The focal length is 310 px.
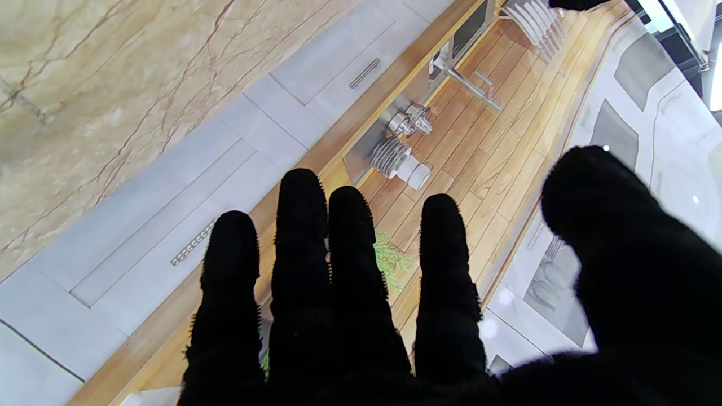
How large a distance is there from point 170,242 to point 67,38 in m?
0.247

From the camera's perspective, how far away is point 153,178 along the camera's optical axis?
364 mm

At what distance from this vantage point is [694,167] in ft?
2.435

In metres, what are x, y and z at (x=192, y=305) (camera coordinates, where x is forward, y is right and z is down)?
(0.354, -0.195, 0.119)

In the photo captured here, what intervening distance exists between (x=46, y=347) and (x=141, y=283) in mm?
95

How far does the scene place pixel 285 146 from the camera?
1.415 ft

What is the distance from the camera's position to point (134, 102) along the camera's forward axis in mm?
248

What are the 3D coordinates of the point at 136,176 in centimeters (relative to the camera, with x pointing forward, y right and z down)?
(35.7, -26.2, -3.0)

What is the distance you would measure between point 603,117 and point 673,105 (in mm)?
313

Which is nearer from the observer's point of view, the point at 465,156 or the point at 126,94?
the point at 126,94

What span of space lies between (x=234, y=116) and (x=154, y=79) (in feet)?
0.558

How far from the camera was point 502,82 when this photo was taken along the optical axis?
1.859ft

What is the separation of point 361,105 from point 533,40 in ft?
1.362

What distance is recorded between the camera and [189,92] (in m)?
0.302

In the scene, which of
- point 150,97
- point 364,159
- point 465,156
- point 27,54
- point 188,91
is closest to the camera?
point 27,54

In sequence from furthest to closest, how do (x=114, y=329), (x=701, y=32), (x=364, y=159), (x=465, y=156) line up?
1. (x=701, y=32)
2. (x=465, y=156)
3. (x=364, y=159)
4. (x=114, y=329)

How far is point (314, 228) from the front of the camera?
0.102 meters

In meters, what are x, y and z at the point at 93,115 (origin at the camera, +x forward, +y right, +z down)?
(0.221, -0.195, -0.063)

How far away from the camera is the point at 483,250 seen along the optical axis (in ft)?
1.517

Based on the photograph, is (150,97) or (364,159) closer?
(150,97)

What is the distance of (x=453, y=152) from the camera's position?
49.9 centimetres

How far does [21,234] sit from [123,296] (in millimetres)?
110

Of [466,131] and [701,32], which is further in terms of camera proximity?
[701,32]
